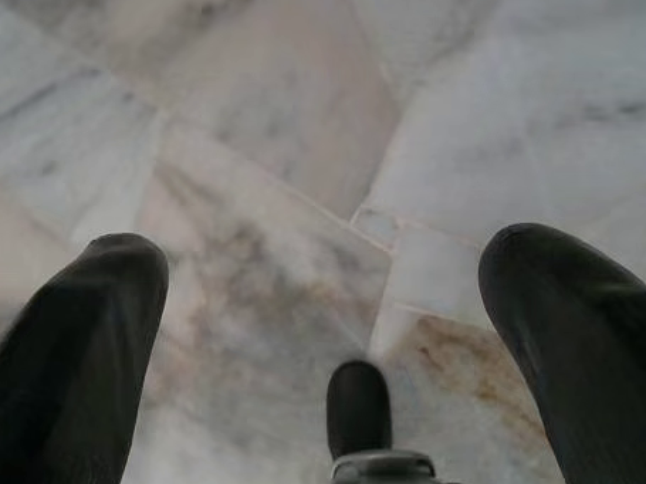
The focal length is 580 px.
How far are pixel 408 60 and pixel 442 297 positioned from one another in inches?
11.29

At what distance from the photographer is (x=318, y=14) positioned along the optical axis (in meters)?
0.711

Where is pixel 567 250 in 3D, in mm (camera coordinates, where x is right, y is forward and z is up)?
(37, 89, -1)

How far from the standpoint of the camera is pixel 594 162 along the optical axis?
0.677m

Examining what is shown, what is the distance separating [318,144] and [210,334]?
0.259 metres

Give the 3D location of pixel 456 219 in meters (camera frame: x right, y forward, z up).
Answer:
(0.154, 0.674, 0.026)

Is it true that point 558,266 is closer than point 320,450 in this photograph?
Yes

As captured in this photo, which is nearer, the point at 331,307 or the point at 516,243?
the point at 516,243

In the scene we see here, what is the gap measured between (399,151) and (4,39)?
0.536m

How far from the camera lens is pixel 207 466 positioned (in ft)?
2.165

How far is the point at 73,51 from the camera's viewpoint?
0.723m

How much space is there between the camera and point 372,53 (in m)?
0.703

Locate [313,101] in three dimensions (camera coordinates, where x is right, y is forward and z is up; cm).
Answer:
(-1.2, 69.9, 17.0)

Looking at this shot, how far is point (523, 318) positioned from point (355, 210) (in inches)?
23.31

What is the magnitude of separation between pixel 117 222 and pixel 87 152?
98mm

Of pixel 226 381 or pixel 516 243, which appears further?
pixel 226 381

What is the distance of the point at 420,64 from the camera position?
2.292ft

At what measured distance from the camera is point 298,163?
691 mm

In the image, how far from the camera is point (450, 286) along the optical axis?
2.183ft

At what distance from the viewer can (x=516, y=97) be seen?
0.690m

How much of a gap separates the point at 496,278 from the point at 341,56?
646mm
